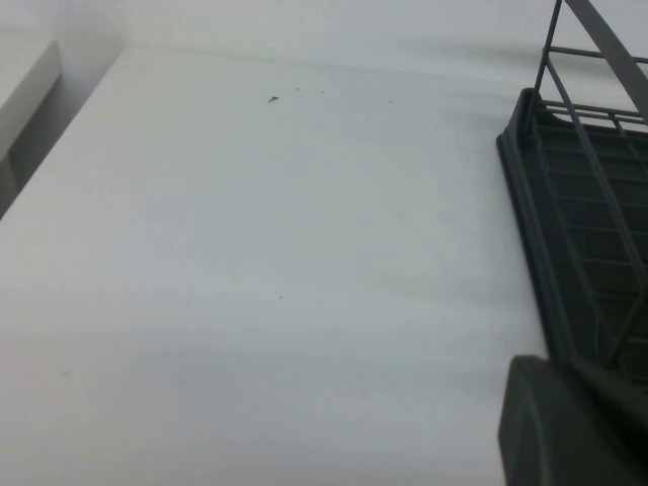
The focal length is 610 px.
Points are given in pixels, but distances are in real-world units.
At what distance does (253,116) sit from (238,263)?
17.3 centimetres

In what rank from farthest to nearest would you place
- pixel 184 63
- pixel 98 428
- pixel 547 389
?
1. pixel 184 63
2. pixel 98 428
3. pixel 547 389

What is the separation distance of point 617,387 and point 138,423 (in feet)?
0.752

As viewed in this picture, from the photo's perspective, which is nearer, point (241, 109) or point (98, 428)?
point (98, 428)

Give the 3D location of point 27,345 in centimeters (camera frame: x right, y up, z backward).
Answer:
(-14.2, -4.6, -30.0)

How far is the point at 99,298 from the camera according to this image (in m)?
0.327

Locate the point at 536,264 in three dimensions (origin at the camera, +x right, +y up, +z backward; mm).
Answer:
(127, -8, -362)

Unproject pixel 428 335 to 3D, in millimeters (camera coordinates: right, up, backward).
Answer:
(57, -44, -322)

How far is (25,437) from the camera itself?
264 millimetres

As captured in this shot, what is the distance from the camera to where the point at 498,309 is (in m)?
0.341

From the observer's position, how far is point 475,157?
460 mm

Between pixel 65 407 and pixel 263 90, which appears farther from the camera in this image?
pixel 263 90

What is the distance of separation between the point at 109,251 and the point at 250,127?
0.168 meters

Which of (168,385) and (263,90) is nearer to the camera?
(168,385)

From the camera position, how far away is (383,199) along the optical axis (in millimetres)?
413

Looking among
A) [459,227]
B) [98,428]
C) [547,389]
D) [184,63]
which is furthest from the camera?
[184,63]

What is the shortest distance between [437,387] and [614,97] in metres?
0.389

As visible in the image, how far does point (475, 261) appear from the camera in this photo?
0.371m

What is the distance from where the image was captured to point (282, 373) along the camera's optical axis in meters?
0.303

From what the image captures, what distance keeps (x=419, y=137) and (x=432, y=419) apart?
0.258 meters

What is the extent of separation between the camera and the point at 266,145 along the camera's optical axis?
0.457 meters

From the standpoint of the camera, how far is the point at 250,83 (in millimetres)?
527

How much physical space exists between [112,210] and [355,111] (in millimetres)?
217
